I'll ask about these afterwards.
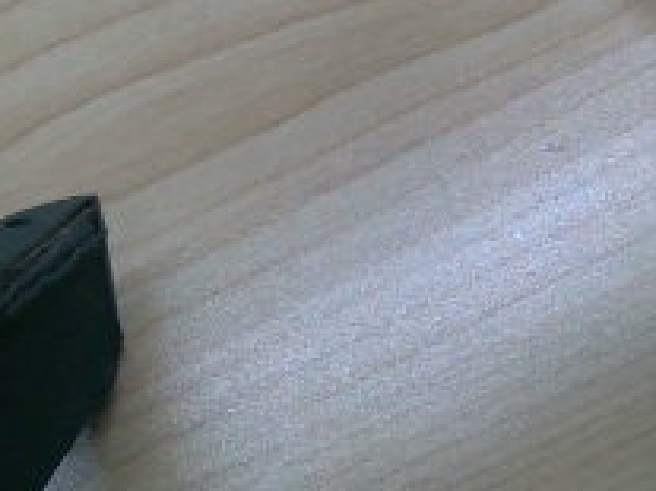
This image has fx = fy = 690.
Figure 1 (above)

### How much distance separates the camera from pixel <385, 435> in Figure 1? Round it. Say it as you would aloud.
nine centimetres

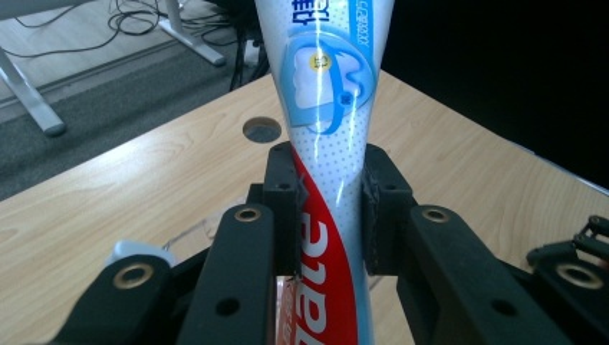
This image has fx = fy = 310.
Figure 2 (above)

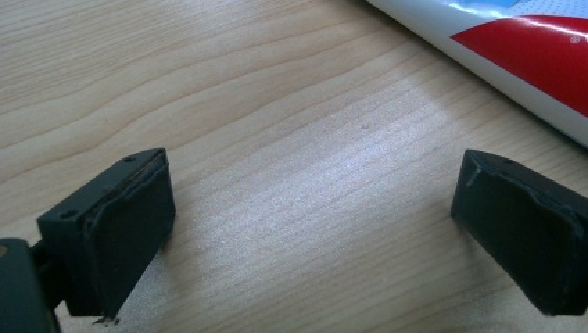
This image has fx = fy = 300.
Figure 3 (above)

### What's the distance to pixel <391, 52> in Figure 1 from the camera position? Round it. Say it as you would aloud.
twelve centimetres

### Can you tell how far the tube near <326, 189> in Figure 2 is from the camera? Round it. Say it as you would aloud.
nine centimetres

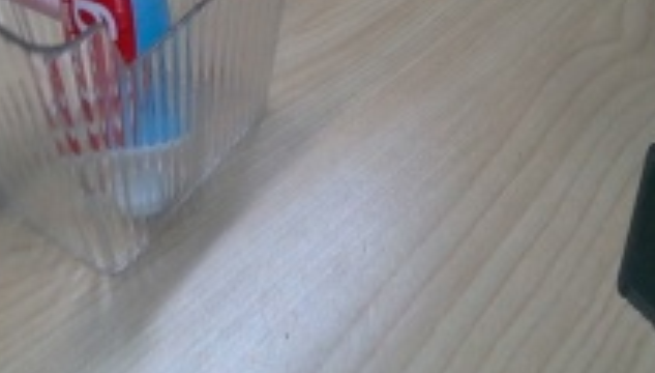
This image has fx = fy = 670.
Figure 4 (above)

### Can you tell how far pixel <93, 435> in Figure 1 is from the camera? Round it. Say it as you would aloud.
ten centimetres

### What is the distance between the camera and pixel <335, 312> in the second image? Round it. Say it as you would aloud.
nine centimetres

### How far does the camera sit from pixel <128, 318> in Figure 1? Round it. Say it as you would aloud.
ten centimetres

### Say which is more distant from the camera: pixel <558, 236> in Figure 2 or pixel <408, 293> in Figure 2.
pixel <558, 236> in Figure 2

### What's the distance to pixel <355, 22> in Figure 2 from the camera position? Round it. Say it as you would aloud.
nine centimetres

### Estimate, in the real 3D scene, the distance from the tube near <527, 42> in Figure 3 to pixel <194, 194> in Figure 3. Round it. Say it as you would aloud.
twelve centimetres

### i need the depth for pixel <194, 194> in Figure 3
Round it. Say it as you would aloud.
ten centimetres

